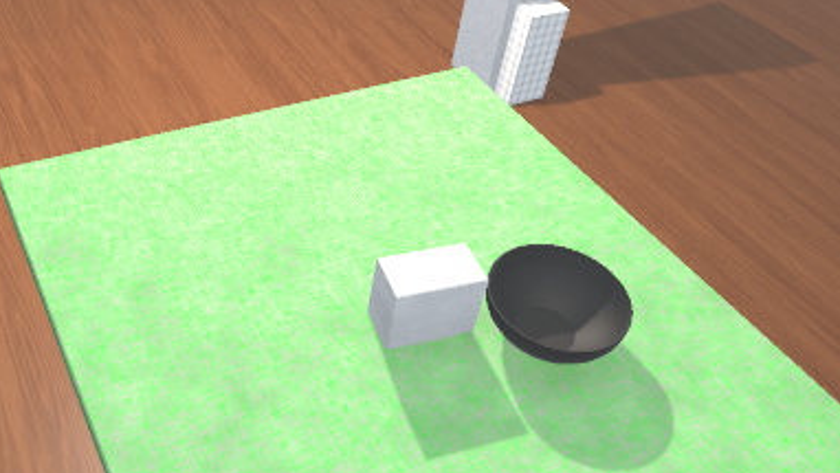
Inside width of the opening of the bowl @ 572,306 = 136 millimetres
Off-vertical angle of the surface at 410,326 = 0°
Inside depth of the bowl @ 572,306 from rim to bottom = 51 millimetres
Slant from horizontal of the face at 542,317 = 1°
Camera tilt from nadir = 48°
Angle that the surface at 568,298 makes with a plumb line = 53°
